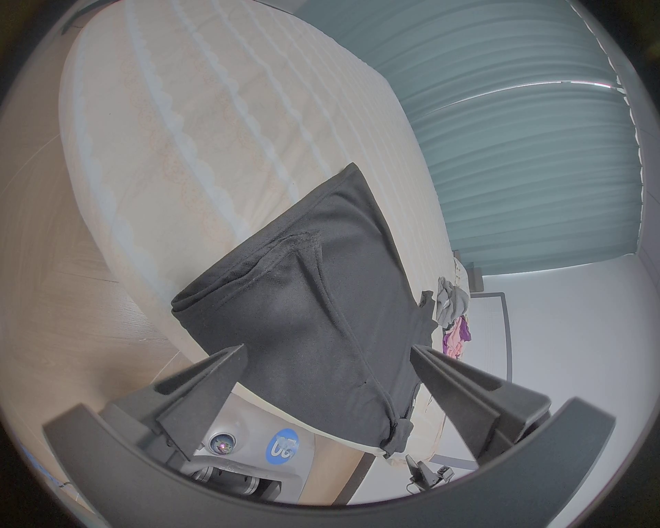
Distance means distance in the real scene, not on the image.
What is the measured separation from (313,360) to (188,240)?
0.525 ft

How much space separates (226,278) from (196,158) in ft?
0.339

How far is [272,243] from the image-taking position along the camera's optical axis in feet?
0.501

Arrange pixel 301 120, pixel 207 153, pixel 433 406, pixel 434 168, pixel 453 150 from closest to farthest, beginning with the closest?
pixel 207 153 < pixel 301 120 < pixel 433 406 < pixel 453 150 < pixel 434 168

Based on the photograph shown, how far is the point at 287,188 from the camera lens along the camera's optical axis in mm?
176

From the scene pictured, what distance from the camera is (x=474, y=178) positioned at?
114.2 centimetres

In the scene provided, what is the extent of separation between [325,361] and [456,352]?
3.031ft

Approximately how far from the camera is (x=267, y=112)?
16.0 cm

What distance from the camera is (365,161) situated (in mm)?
309

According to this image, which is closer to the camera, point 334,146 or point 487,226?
point 334,146

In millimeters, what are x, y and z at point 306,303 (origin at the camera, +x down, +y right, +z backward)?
(39, -22, -174)

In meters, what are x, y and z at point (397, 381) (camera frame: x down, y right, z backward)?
(0.244, 0.141, -0.318)

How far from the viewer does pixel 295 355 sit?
0.521ft

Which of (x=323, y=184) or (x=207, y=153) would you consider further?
(x=323, y=184)

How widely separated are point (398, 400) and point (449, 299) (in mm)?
498

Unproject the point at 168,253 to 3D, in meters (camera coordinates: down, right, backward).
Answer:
(-0.007, -0.114, -0.100)

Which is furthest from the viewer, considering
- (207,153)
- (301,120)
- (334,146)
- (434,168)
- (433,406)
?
(434,168)

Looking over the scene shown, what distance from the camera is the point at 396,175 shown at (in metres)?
0.434

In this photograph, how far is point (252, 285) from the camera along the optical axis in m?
0.136

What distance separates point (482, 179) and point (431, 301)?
1377mm

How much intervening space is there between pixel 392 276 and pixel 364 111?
15.95 inches

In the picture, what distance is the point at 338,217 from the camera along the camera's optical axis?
0.724 feet

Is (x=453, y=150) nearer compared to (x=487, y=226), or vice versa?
(x=453, y=150)
